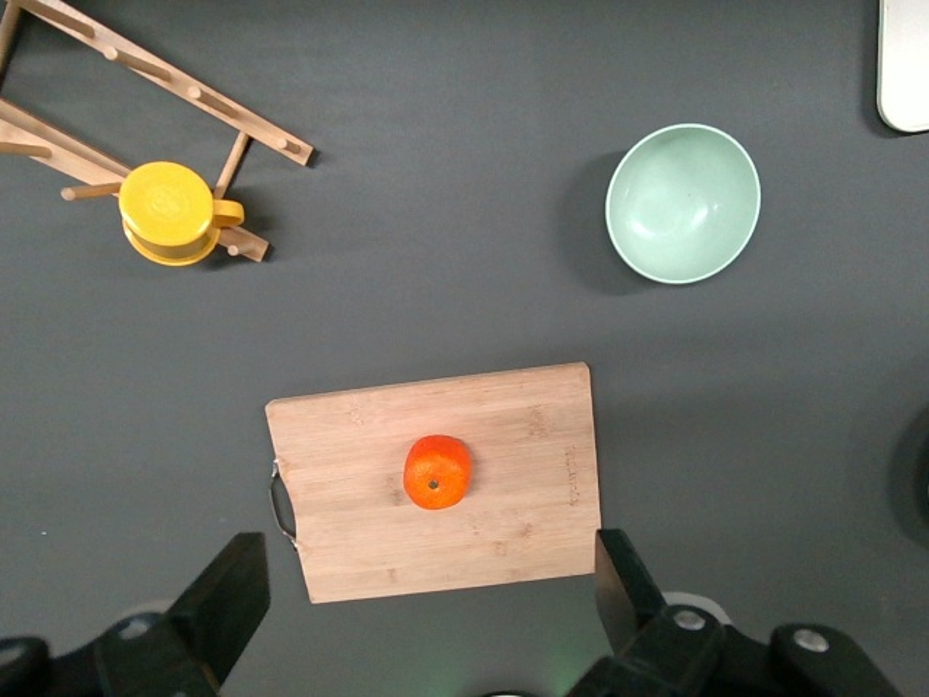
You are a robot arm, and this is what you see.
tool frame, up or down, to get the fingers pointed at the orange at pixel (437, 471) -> down
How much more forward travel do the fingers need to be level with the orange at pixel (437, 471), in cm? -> approx. 36 cm
